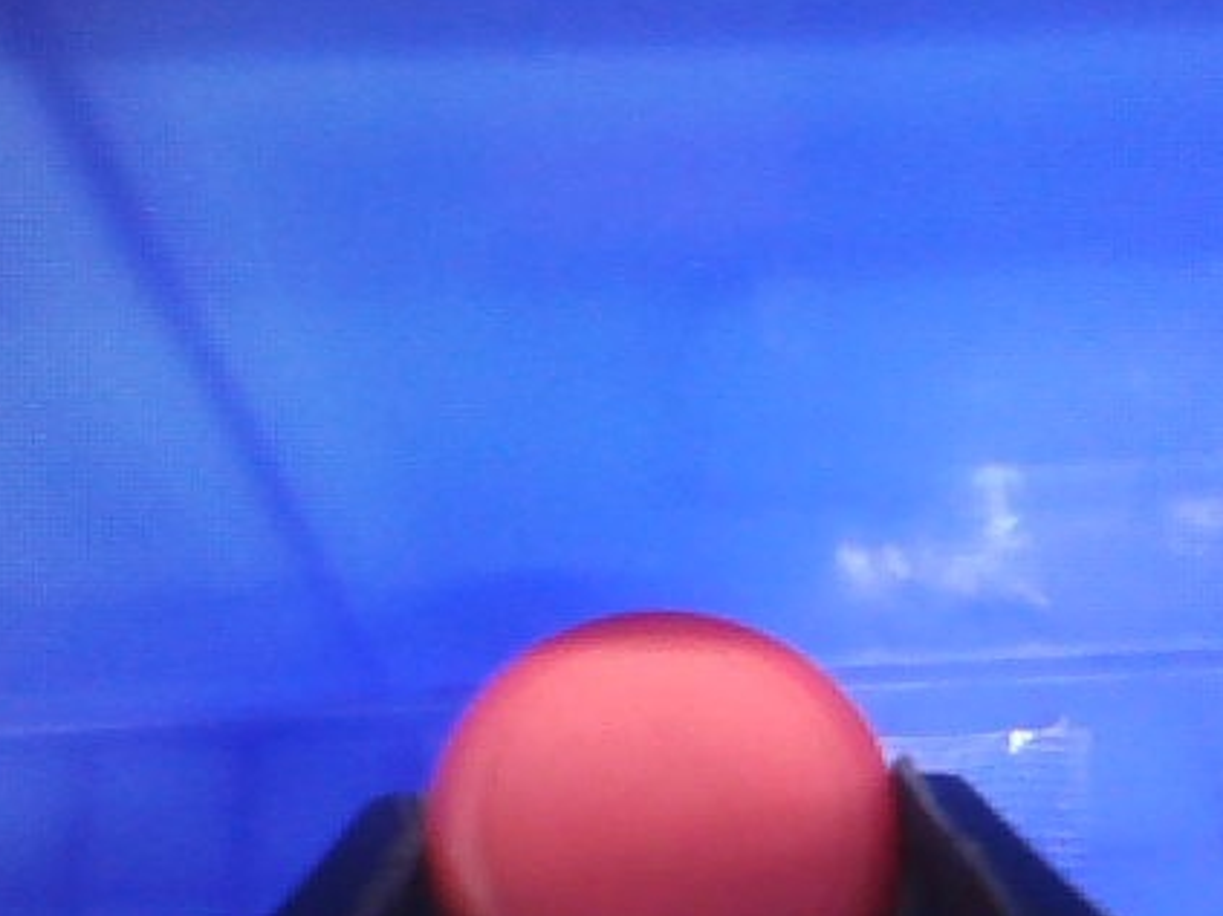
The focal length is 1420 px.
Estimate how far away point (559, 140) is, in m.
0.10
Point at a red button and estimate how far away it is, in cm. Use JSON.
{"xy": [663, 813], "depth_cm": 10.2}
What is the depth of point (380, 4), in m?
0.09
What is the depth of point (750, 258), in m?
0.12
